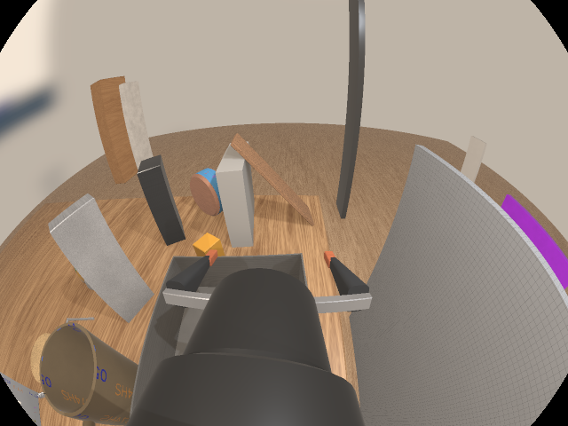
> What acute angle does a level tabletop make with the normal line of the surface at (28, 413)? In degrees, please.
0 deg
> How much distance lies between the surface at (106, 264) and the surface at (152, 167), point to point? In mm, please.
142 millimetres
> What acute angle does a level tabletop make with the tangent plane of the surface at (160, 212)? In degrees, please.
90 deg
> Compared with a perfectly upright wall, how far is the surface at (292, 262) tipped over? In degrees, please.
0 deg
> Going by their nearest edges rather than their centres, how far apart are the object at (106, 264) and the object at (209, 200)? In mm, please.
170 millimetres
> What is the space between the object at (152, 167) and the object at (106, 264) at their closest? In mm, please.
83 millimetres
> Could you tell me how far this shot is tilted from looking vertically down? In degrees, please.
54 deg
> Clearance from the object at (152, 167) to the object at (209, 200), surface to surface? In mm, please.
40 millimetres
